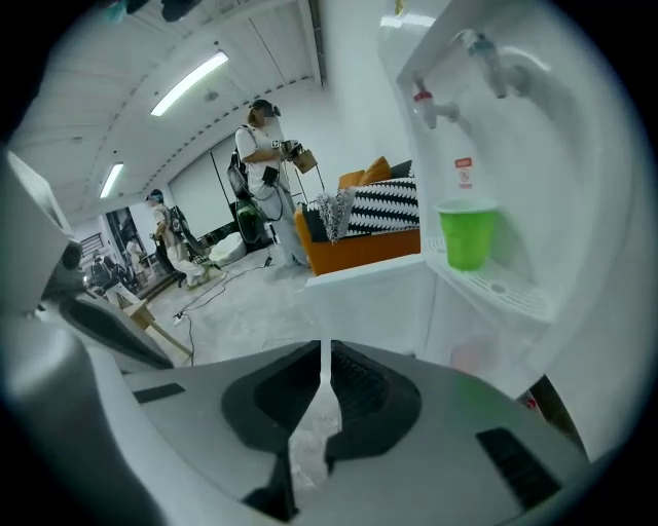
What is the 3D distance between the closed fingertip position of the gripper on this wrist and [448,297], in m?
0.265

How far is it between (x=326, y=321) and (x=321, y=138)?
2974mm

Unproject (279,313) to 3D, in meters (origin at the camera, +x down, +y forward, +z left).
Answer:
(0.308, 0.951, 0.300)

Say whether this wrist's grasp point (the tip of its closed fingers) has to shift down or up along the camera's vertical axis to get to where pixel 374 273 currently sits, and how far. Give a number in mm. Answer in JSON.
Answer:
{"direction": "up", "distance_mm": 36}

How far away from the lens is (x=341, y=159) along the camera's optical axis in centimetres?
234.1

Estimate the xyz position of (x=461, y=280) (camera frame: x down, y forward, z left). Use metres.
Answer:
(0.018, 0.153, -0.165)

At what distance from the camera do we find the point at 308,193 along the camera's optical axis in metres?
2.757

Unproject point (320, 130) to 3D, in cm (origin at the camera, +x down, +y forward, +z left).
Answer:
(-232.2, 215.5, 9.3)

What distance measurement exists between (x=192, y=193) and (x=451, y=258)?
4.820 meters

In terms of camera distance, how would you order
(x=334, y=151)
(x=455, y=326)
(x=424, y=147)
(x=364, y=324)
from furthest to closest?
1. (x=334, y=151)
2. (x=364, y=324)
3. (x=455, y=326)
4. (x=424, y=147)

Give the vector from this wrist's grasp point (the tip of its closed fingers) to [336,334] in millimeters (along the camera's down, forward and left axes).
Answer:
(146, 321, -39)

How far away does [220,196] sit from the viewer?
3.015 metres

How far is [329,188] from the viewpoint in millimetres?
2630

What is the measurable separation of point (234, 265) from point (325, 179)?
2.223 m

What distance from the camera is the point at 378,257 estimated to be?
0.697 metres

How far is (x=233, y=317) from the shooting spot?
41.06 inches

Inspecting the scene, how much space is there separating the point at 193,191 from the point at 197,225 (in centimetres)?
88.1

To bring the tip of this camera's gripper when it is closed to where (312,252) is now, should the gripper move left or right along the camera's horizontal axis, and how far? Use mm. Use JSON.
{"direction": "left", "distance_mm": 56}

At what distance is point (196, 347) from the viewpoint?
811 mm

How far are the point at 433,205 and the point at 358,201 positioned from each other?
0.379m

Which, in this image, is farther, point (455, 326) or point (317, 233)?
point (317, 233)

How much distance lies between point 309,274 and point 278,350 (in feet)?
4.103

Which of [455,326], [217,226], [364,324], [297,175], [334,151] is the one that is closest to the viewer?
[455,326]

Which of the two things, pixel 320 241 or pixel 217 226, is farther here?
pixel 217 226

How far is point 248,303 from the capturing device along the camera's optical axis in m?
1.180

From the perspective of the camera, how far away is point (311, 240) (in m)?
0.681
